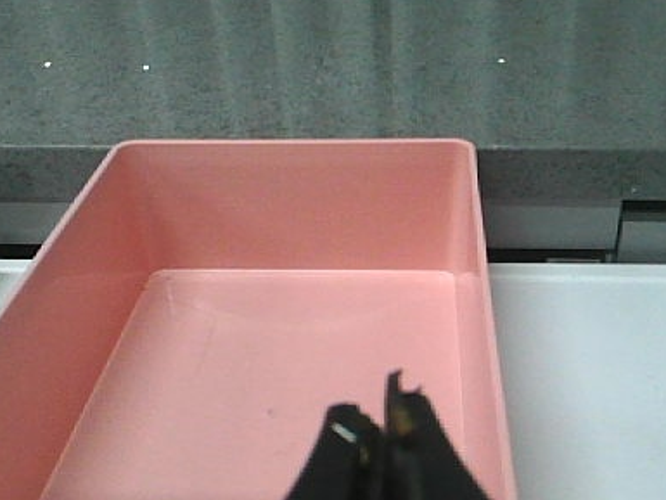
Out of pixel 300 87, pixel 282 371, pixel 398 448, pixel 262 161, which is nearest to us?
pixel 398 448

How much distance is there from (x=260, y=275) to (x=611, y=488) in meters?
0.28

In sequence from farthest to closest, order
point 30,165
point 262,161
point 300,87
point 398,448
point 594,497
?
point 300,87
point 30,165
point 262,161
point 594,497
point 398,448

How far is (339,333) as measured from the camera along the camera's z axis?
546 millimetres

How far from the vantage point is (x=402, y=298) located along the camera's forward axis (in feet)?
1.88

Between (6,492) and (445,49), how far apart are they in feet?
1.61

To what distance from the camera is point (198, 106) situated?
0.64m

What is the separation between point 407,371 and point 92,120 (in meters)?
0.30

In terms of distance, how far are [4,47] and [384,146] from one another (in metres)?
0.40

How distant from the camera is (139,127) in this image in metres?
0.61

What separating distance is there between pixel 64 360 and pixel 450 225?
0.845ft

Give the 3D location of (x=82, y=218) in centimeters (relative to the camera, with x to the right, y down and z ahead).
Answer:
(-14.5, -1.8, 50.0)

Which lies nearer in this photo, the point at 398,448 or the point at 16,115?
the point at 398,448

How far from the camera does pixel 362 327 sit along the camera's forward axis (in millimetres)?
548

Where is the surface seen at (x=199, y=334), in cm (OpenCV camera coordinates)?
(-8.5, 5.4, 54.9)

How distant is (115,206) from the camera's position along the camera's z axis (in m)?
0.55

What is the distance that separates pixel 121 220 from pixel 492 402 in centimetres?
30.0

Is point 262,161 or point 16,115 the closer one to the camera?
point 262,161

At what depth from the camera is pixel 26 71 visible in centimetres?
70.7

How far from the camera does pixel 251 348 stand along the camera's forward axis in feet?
1.76

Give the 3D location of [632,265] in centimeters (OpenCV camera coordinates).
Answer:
(21.2, 1.1, 59.8)

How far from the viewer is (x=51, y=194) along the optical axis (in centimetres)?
61.2

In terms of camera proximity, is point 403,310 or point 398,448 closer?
point 398,448
